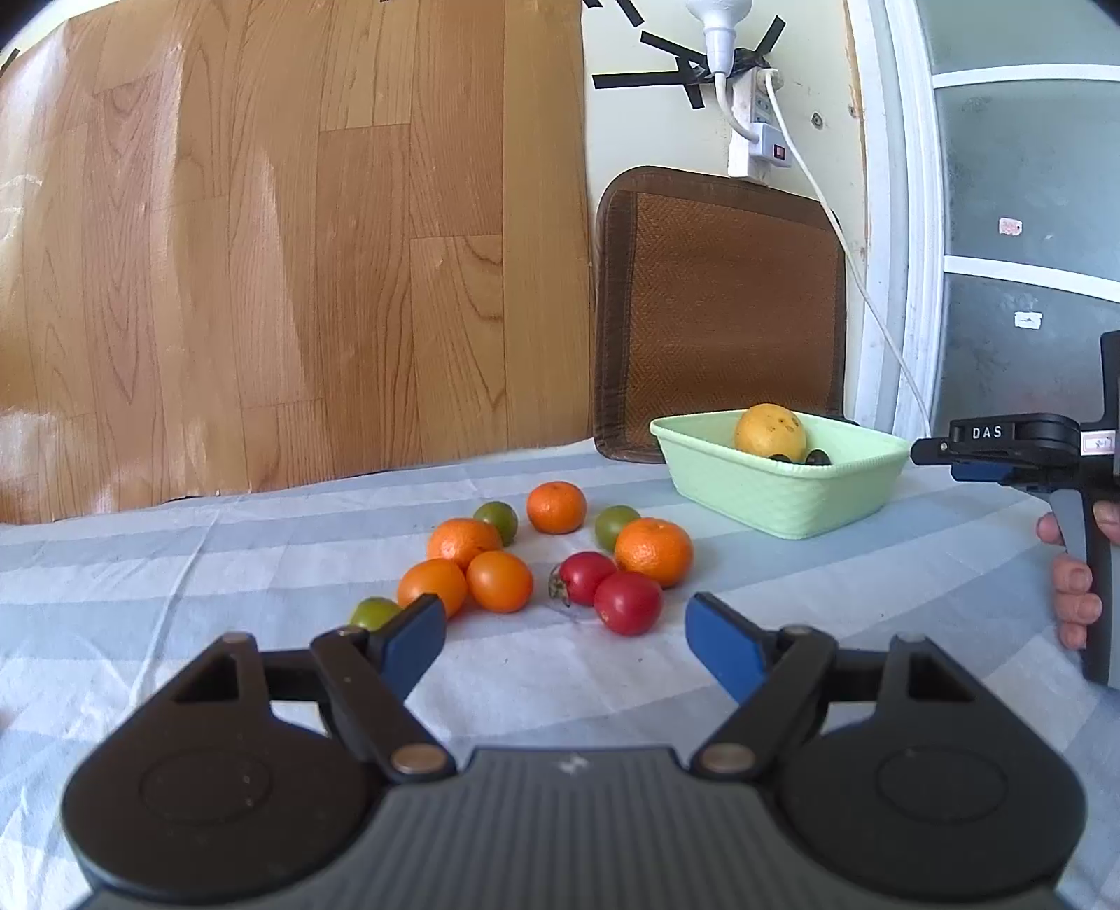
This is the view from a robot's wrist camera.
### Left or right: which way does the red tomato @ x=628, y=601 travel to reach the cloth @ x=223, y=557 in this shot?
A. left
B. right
A.

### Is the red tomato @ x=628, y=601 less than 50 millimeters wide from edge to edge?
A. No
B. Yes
B.

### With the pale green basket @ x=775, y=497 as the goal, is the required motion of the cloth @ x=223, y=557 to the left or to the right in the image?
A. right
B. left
A.

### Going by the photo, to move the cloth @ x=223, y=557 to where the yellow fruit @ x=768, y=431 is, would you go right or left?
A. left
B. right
B.

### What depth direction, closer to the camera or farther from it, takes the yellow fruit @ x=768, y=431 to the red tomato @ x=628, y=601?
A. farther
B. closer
B.

